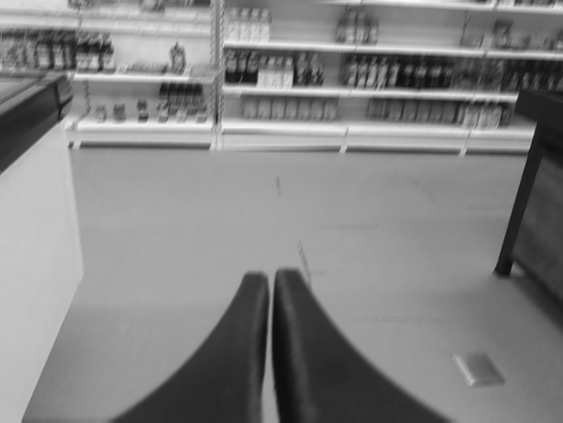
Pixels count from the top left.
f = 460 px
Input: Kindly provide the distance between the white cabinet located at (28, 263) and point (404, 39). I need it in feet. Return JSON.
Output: {"value_ft": 10.5}
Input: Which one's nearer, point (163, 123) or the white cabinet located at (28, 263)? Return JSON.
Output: {"value": "white cabinet located at (28, 263)"}
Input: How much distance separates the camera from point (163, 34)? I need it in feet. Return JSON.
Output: {"value_ft": 10.4}
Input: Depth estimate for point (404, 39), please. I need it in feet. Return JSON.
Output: {"value_ft": 11.1}
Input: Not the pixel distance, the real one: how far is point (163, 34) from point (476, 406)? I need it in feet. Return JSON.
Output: {"value_ft": 9.5}
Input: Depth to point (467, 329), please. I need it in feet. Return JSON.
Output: {"value_ft": 5.2}
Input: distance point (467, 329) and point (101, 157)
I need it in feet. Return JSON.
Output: {"value_ft": 7.5}
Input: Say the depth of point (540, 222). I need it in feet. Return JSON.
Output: {"value_ft": 5.5}
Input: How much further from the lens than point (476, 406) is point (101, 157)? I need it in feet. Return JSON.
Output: {"value_ft": 5.2}
